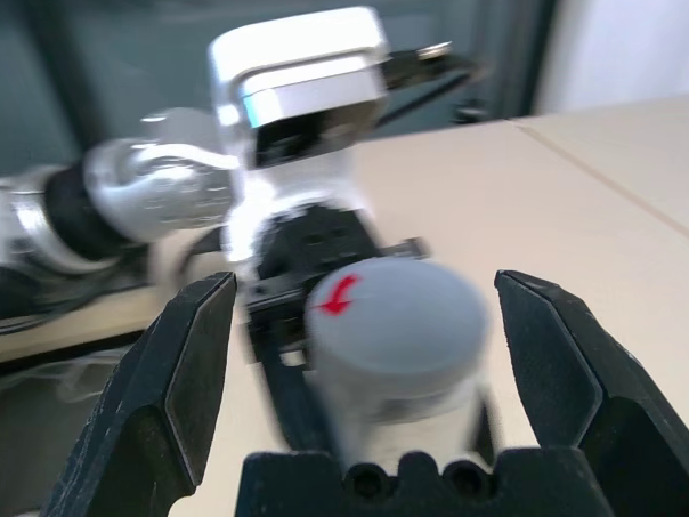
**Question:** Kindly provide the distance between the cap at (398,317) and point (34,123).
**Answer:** Just about 156.9 centimetres.

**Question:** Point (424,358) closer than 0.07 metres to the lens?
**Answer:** No

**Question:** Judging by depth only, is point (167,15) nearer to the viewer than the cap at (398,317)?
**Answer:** No

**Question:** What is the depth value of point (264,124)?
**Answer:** The camera is 14.9 centimetres from point (264,124).

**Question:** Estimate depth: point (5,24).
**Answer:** Approximately 115.5 centimetres.

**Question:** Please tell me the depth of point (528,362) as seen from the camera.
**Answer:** It's about 10.2 centimetres away.

